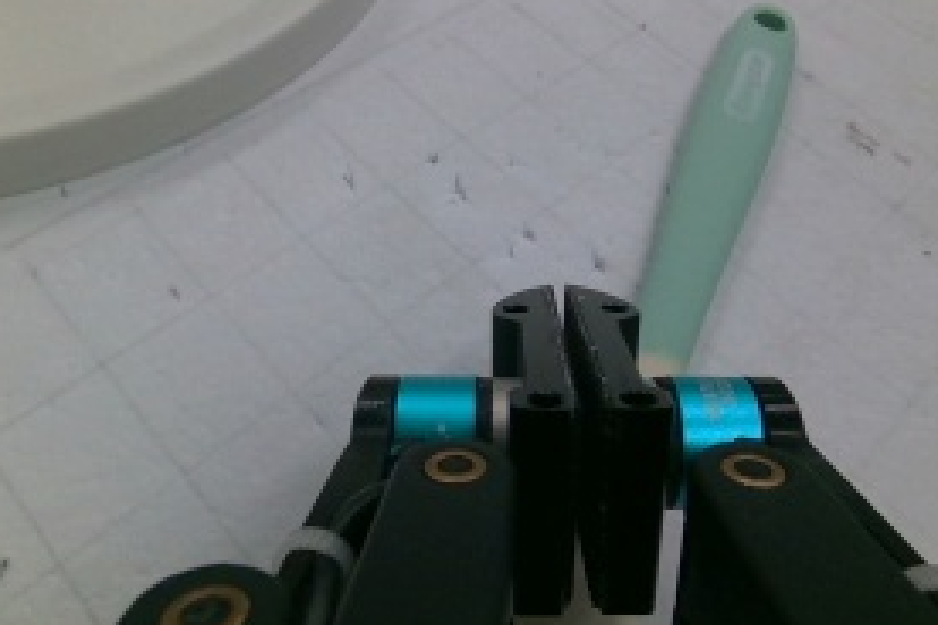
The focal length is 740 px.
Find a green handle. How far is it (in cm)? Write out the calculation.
Location: (722, 147)
Edge pixels: (670, 174), (749, 204)
Apparent size = √((749 − 670)² + (204 − 174)²) = 85 px
Actual size ≈ 1.7 cm
Depth = focal length × actual size / apparent size = 740 × 1.7 / 85 = 14.8 cm
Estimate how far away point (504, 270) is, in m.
0.135
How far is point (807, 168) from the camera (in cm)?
15.7
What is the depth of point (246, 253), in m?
0.131
